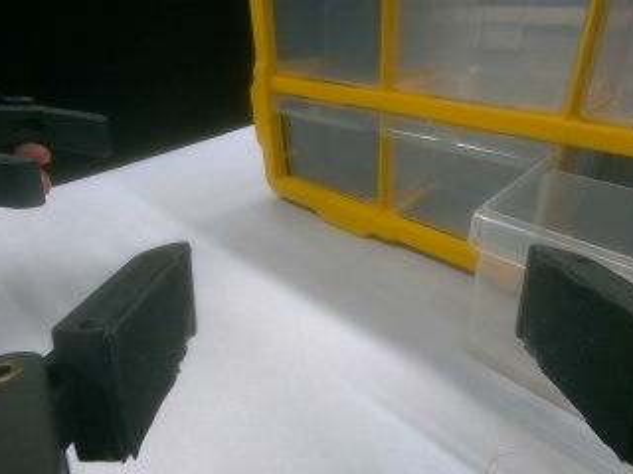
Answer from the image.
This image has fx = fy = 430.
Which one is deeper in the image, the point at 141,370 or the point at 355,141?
Checking the point at 355,141 against the point at 141,370, the farther from the camera turns out to be the point at 355,141.

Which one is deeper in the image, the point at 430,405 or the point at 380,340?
Checking the point at 380,340 against the point at 430,405, the farther from the camera turns out to be the point at 380,340.

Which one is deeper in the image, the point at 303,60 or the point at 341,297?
Checking the point at 341,297 against the point at 303,60, the farther from the camera turns out to be the point at 303,60.

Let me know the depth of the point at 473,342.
The point at 473,342 has a depth from the camera of 21.7 cm.

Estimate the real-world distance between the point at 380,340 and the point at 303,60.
The segment joining the point at 380,340 and the point at 303,60 has a length of 23.0 cm.

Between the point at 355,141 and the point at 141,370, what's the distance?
In the real scene, the point at 355,141 and the point at 141,370 are separated by 29.9 cm, point to point.

